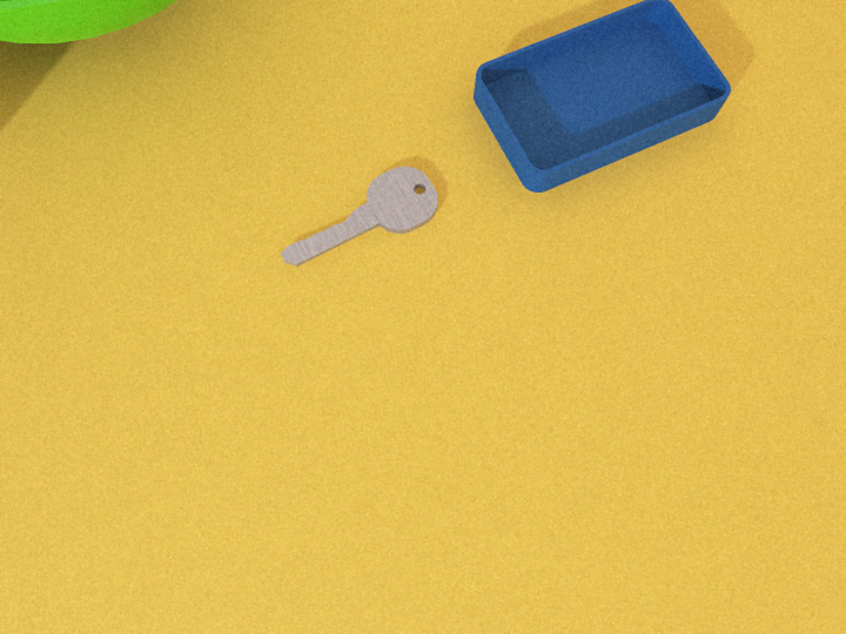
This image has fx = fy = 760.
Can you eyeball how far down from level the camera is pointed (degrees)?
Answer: 70
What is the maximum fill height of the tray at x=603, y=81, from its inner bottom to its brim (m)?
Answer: 0.011
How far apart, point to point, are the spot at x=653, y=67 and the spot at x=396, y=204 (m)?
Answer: 0.107
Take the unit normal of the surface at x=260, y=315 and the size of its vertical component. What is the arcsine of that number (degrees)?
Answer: 90
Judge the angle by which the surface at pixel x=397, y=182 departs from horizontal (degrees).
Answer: 0
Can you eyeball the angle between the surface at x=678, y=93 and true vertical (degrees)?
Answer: 90
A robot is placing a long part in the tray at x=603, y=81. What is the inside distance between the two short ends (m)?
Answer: 0.074
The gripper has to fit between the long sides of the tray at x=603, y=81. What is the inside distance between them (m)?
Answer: 0.044
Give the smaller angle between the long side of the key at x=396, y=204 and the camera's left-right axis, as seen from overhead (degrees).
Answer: 29
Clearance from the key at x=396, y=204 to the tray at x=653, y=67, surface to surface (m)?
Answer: 0.028
